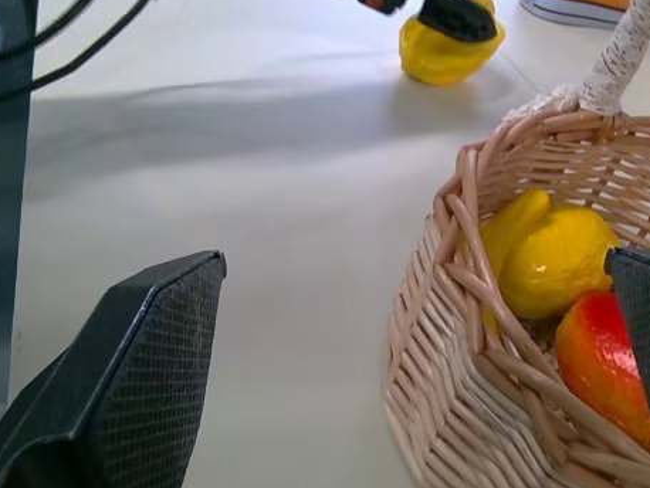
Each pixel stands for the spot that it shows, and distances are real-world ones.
Point (361, 213) to point (491, 152), how far?
0.126 m.

How far is point (44, 165) away from point (481, 335)?
0.252 m.

which one is more distant point (361, 213) or point (491, 152)
Point (361, 213).

In three-dimensional space, how far apart are point (557, 21) and point (92, 386)?
0.665 m.

ok so point (481, 335) and point (557, 21), which one is further away from the camera in this shot
Point (557, 21).

I'd like the distance from the camera to point (92, 386).
0.062 m.

So how far away from us is point (437, 427) in this picture?
0.184 m.

depth of point (44, 165)
0.303 m.

